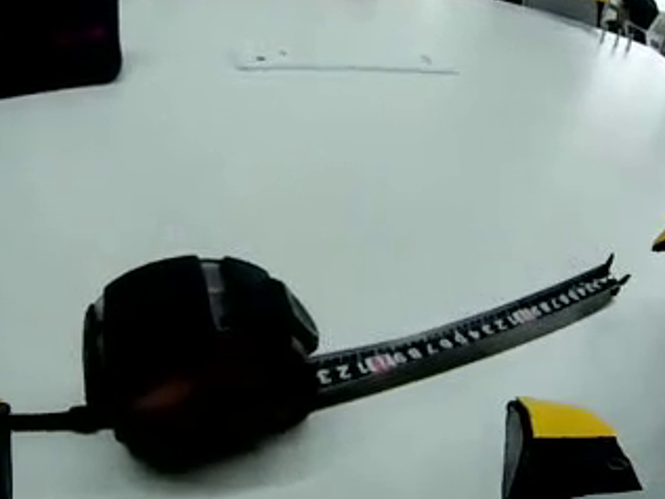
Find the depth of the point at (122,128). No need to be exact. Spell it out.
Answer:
thirty-four centimetres
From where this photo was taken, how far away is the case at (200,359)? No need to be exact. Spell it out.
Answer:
thirteen centimetres
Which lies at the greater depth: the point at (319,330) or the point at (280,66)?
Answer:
the point at (280,66)
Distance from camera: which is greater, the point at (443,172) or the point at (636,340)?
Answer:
the point at (443,172)
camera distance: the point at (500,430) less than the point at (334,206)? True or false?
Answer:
true
